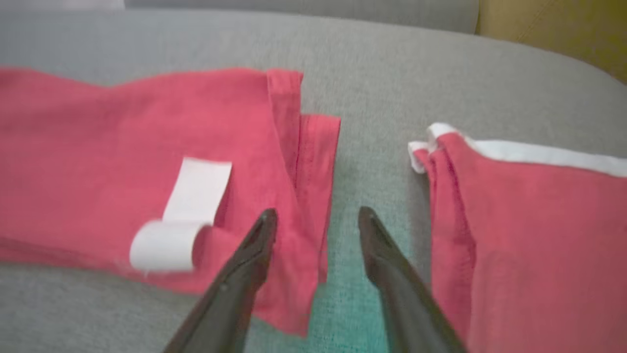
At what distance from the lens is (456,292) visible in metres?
0.10

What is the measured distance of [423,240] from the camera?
0.13 m

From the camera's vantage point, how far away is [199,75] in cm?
13.6

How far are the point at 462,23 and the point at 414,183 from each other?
1.096 feet

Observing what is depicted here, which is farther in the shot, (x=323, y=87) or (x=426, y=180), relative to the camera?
(x=323, y=87)

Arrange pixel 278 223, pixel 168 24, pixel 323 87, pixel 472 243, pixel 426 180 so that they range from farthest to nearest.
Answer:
pixel 168 24 → pixel 323 87 → pixel 426 180 → pixel 278 223 → pixel 472 243

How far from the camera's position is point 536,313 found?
0.09 m

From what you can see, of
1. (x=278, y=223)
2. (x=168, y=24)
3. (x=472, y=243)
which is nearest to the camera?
(x=472, y=243)

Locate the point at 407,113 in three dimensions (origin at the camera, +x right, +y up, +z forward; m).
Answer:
(0.065, 0.058, 0.168)

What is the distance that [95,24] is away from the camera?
0.21 meters

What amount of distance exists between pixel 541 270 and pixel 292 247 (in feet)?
0.34

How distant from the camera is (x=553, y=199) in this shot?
11.3cm

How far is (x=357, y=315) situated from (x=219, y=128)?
120mm

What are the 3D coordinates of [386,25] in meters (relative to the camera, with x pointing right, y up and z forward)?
(0.068, 0.162, 0.226)

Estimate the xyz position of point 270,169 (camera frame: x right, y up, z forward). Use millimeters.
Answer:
(-22, 13, 122)

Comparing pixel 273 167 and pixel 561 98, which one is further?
pixel 561 98

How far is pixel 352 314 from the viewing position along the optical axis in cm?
11.7

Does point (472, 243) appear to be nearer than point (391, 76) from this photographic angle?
Yes

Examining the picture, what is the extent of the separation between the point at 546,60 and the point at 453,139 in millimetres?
211

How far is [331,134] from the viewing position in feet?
0.41

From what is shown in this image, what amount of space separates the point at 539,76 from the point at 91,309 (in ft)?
1.18

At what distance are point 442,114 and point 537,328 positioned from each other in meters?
0.14

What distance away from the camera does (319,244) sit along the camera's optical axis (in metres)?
0.11
